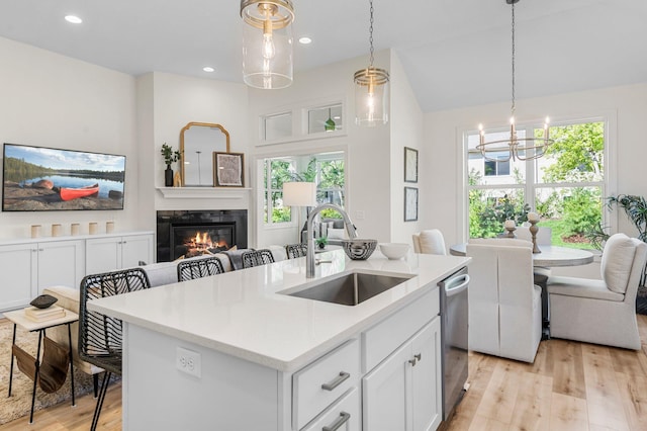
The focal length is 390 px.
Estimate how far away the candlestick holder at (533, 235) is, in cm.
377.0
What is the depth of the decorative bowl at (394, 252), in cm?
248.0
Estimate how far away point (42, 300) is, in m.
2.35
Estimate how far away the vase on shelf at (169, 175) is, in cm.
573.8
